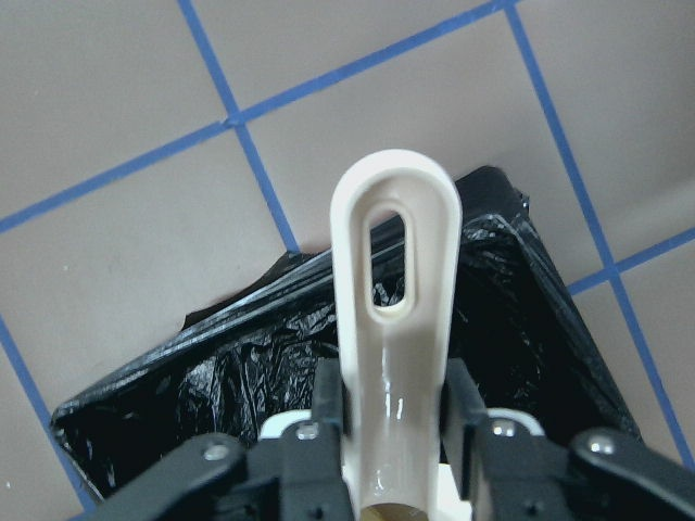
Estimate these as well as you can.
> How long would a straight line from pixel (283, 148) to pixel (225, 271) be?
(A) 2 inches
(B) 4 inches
B
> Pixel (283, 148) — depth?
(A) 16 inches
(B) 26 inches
A
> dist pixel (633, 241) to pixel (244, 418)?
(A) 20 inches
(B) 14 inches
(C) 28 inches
B
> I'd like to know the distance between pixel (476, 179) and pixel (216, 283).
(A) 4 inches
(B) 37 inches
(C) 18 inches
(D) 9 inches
D
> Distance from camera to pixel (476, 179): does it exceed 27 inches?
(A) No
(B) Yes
A
